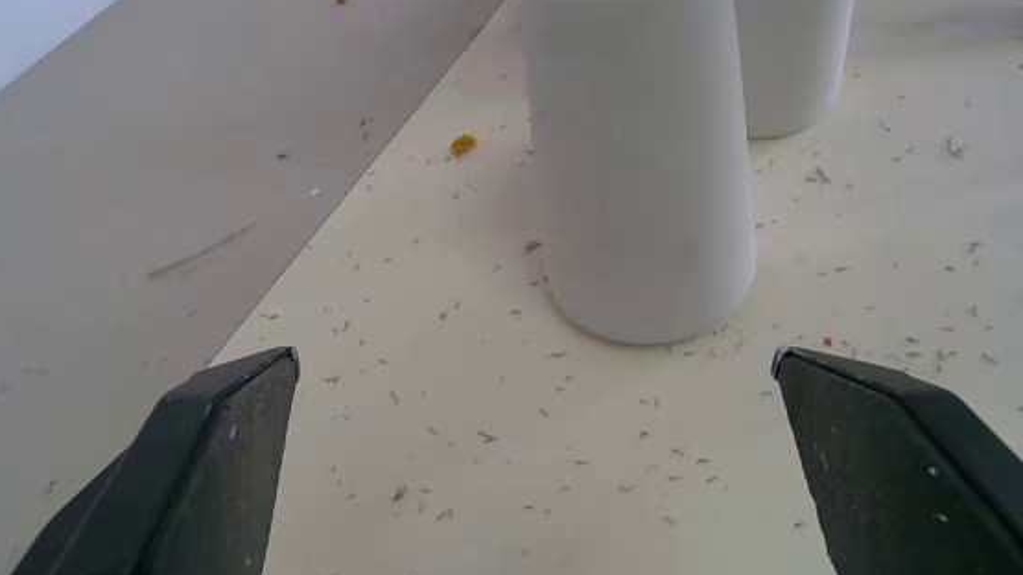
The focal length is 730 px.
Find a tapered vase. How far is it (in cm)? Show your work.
Position in the image: (638, 133)
Endpoints: (532, 131), (743, 110)
Apparent size = sqrt((743 - 532)^2 + (131 - 110)^2) = 212 px
Physical size: about 6.5 cm
Depth = focal length * physical size / apparent size = 730 * 6.5 / 212 = 22.4 cm
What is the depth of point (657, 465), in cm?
25.0
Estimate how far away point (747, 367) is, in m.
0.263
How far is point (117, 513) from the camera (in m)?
0.064
